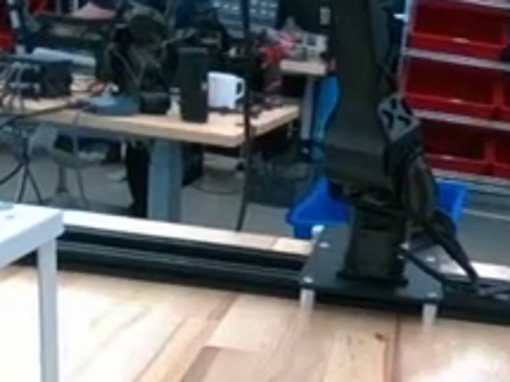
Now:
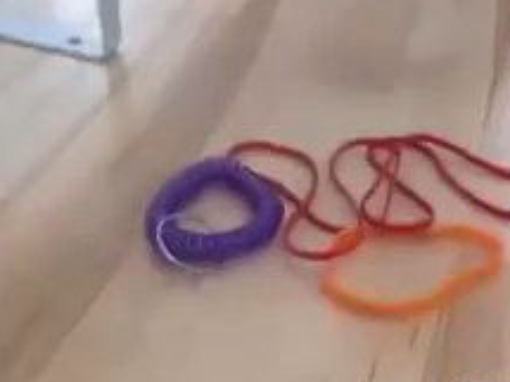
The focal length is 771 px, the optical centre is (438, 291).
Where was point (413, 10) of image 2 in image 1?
out of view
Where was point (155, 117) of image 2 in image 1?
out of view
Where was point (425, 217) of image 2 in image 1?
out of view
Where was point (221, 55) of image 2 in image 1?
out of view
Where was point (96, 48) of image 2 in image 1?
out of view
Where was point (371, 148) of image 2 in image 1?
out of view
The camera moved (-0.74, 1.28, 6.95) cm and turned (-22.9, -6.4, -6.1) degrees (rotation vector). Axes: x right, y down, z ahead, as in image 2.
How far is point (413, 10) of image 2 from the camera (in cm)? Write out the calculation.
Match in image 1: out of view, so can't triangulate
Estimated depth ~ 44.5 cm
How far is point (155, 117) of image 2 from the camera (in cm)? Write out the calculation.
Match in image 1: out of view, so can't triangulate
Estimated depth ~ 32.4 cm
